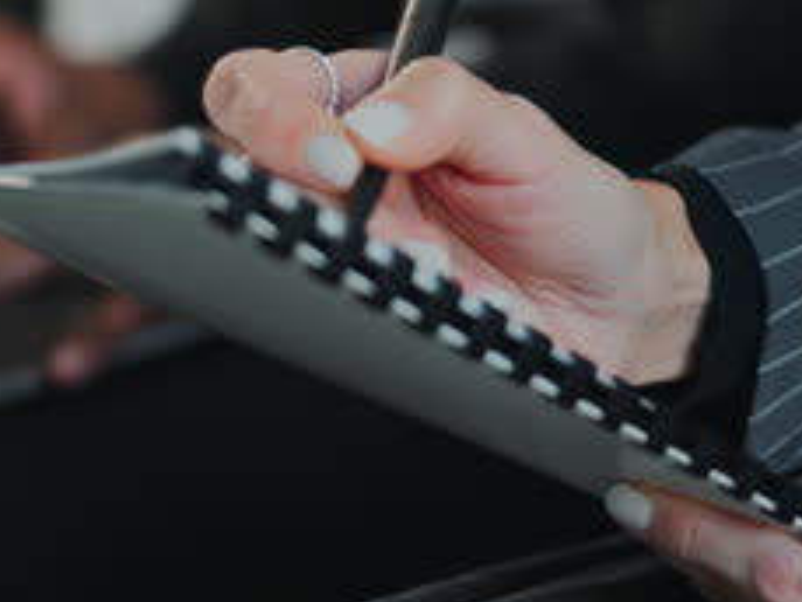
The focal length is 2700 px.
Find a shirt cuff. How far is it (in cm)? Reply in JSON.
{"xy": [723, 316], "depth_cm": 73.9}
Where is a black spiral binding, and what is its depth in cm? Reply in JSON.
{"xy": [506, 348], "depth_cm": 60.0}
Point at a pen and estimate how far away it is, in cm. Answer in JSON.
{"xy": [415, 43], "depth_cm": 67.3}
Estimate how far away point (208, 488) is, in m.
0.918
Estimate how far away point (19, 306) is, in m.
1.039
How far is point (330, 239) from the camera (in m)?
0.573
